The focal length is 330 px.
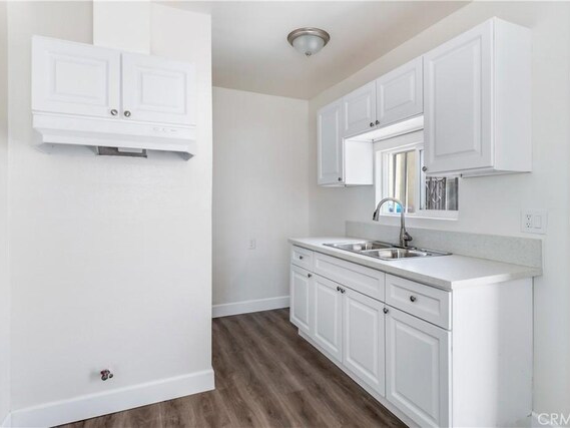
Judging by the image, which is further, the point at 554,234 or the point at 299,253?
the point at 299,253

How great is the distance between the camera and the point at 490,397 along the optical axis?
1541 millimetres

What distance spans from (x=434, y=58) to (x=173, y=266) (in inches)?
77.8

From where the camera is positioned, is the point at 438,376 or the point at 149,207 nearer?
the point at 438,376

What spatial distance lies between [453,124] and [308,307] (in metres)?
1.71

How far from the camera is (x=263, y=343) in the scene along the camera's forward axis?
112 inches

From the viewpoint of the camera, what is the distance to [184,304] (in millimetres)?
2110

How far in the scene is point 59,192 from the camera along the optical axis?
1840 mm

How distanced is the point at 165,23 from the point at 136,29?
240 mm

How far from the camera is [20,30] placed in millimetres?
1765

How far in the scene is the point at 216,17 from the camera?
219cm

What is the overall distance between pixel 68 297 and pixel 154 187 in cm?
77

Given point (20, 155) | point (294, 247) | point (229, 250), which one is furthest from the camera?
point (229, 250)

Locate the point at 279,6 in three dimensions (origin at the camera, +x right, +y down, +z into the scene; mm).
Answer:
(-31, -1297, 2072)

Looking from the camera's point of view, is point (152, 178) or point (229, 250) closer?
point (152, 178)

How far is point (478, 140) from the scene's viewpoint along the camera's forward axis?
1.66m

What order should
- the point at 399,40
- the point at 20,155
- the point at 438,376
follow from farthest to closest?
the point at 399,40 > the point at 20,155 > the point at 438,376

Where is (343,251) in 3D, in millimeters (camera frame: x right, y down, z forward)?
(399, 255, 2274)

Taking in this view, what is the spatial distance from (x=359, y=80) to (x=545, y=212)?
6.51 feet

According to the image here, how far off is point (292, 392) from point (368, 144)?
6.61ft

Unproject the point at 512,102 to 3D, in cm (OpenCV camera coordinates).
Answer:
(113, -55, 165)

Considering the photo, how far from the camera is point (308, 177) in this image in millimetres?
3959

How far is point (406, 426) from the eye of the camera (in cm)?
178
